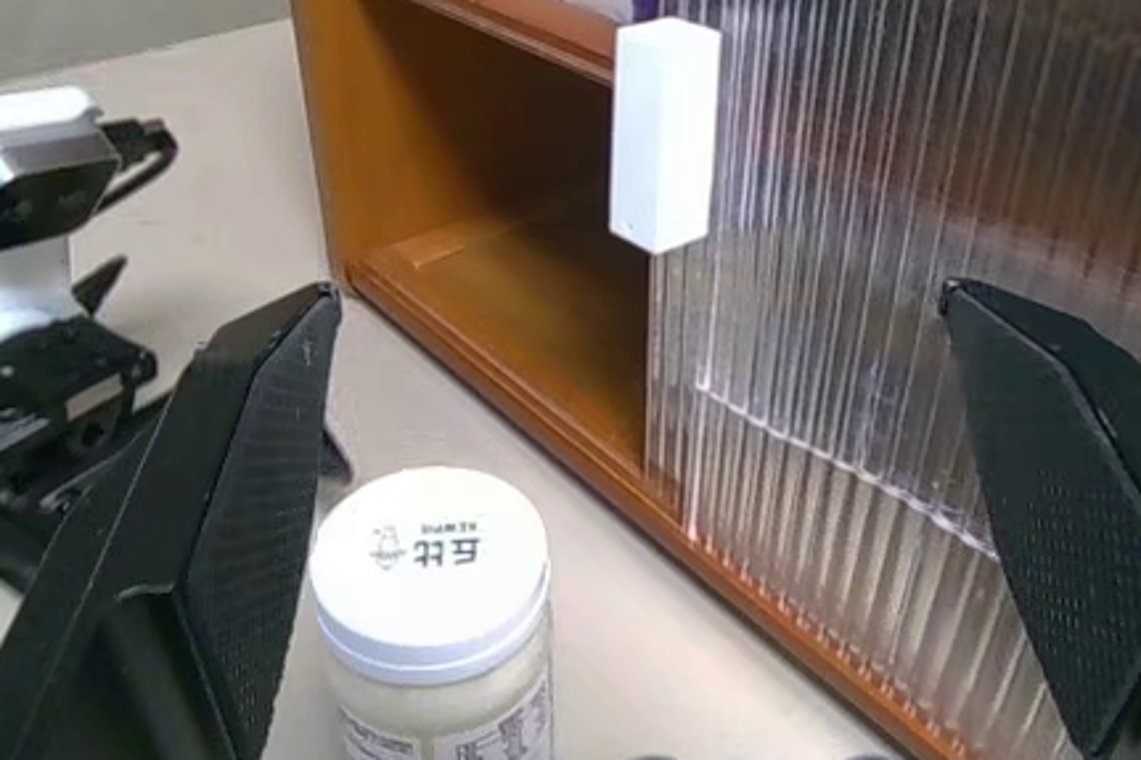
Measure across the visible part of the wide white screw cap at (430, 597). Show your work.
True size ≈ 4.5 cm
Opposite edges: (430, 467), (430, 684)
Apparent size = 684 - 467 = 217 px
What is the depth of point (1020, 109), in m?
0.179
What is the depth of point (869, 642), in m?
0.253
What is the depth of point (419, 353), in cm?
40.7
